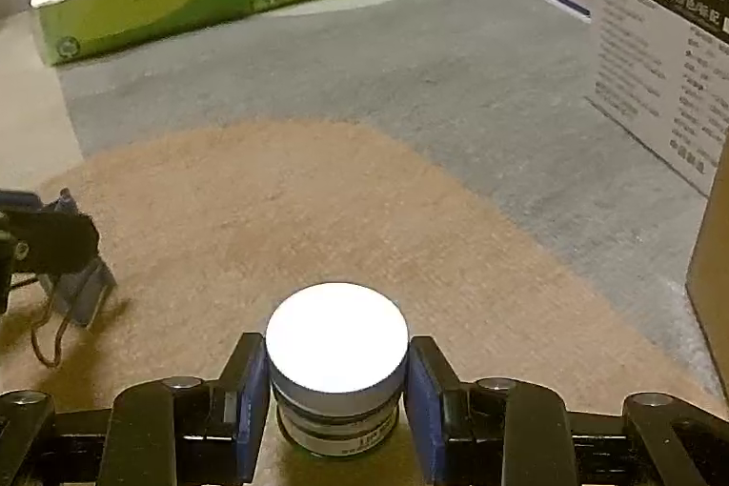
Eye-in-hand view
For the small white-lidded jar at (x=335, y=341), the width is 1.0 inches.
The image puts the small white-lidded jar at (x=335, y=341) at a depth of 5.1 inches.
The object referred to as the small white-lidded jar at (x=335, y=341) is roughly 1.4 inches long.
